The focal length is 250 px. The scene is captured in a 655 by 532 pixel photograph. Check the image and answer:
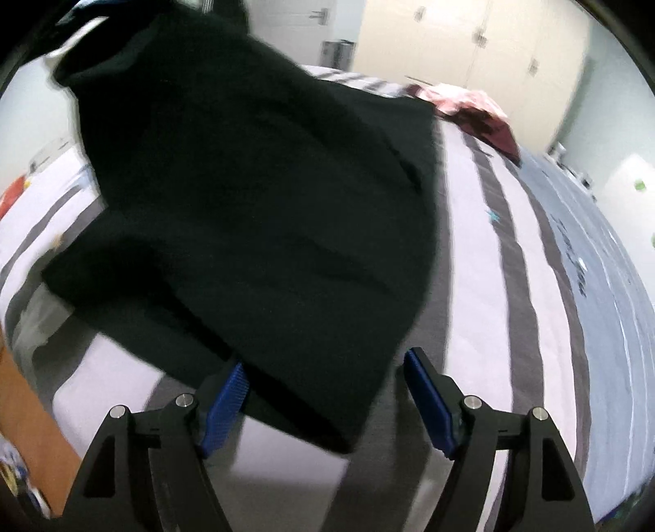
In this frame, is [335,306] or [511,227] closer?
[335,306]

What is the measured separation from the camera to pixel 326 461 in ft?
0.319

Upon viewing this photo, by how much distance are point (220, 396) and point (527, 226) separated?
386 millimetres

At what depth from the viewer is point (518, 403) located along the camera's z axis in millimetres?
125

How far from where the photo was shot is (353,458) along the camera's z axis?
3.91 inches

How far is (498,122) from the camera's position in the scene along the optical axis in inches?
18.76

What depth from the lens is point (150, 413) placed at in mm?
64

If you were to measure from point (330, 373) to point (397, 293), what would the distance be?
0.215 feet

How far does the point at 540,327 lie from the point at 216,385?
0.250 meters

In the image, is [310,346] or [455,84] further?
[455,84]

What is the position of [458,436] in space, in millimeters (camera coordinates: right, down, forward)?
(41, 47, 60)

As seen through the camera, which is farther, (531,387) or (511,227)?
(511,227)

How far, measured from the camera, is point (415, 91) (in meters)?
0.684

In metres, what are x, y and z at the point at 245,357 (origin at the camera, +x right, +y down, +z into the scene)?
(-0.037, 0.033, 0.107)

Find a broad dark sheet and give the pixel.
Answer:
(262, 213)

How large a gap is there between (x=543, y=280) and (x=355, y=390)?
9.84 inches

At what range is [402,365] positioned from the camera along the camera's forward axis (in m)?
0.129

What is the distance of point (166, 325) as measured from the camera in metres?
0.120
